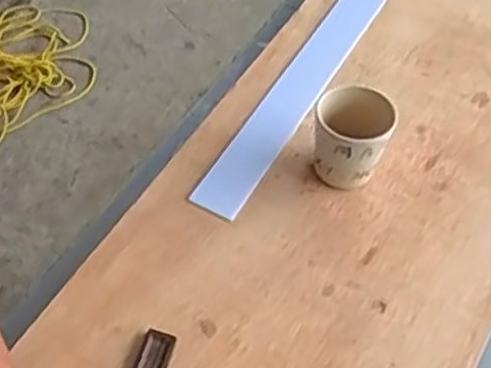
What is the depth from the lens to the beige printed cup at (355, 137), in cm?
72.4
